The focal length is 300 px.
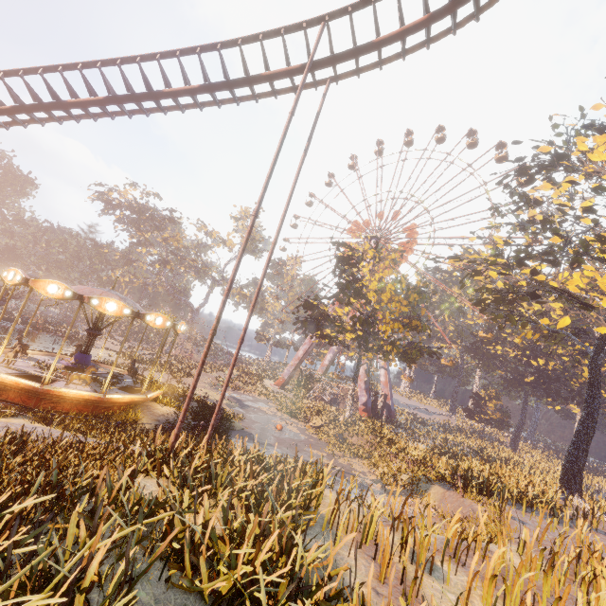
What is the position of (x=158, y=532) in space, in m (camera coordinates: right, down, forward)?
(-2.57, 4.09, 5.39)

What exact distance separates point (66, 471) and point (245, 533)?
4.18 metres

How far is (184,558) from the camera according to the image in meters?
4.89

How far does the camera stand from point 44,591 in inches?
138

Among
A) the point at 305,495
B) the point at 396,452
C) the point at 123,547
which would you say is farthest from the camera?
the point at 396,452

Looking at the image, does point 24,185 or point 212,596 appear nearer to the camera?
point 212,596

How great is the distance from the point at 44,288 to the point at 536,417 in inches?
3215

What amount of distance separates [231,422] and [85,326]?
4475 cm

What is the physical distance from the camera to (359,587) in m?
5.28

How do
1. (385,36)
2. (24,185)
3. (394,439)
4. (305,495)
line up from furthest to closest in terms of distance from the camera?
1. (24,185)
2. (394,439)
3. (385,36)
4. (305,495)

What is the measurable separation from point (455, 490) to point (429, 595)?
1085 centimetres

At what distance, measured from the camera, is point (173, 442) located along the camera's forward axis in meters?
8.50

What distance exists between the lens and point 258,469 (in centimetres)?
899

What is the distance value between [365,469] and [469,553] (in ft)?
39.5

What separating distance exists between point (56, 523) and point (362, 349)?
25218 mm

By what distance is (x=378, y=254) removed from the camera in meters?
31.3

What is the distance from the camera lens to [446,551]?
27.1ft

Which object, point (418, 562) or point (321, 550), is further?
point (418, 562)

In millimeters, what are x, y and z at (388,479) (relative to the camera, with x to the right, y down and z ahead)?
(4870, 10035, 17219)

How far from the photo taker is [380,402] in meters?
43.7

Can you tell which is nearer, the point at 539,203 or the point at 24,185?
the point at 539,203

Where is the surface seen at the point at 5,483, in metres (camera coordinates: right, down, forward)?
(-5.34, 3.24, 5.44)

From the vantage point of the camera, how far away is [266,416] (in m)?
26.7
